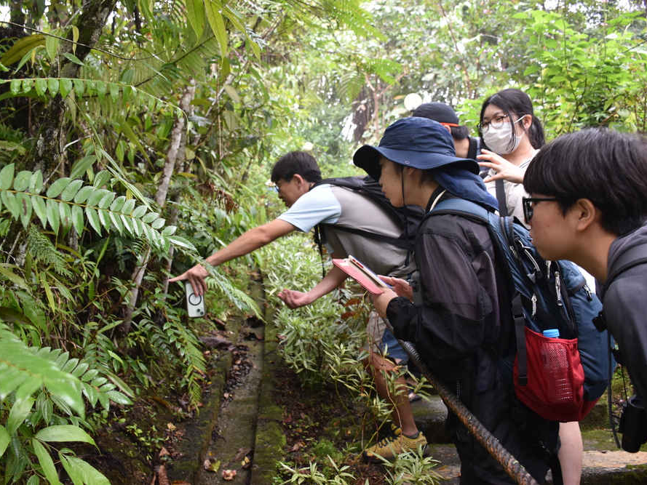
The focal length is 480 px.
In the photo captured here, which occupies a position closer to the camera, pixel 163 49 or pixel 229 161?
pixel 163 49

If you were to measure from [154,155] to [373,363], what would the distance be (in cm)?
225

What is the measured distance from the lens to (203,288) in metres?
2.86

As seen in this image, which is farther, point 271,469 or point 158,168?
point 158,168

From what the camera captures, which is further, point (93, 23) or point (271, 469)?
point (271, 469)

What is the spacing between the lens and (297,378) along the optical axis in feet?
12.4

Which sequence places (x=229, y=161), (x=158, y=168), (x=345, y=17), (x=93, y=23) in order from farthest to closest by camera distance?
(x=229, y=161)
(x=158, y=168)
(x=345, y=17)
(x=93, y=23)

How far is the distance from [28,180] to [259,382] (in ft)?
9.78

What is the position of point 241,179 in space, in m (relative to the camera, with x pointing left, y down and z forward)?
(1.00, -0.76, 5.86)

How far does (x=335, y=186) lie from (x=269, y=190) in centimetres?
508

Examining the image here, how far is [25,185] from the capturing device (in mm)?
1285

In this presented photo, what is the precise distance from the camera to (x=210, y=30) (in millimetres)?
2455

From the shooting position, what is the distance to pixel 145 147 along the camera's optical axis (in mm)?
3425

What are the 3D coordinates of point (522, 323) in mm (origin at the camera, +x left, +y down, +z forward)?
(-701, 285, 1729)

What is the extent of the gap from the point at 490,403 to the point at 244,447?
1.83 meters

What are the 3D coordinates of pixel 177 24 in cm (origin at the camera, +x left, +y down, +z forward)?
(80, -120, 264)

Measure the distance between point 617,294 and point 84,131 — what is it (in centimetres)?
218

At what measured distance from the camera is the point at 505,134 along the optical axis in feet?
10.1

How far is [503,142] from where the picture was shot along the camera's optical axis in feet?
10.1

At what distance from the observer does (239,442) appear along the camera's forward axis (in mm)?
3146

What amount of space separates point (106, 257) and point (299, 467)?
171 centimetres

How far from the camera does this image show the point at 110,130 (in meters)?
2.59

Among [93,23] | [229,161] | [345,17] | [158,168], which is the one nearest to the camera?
[93,23]
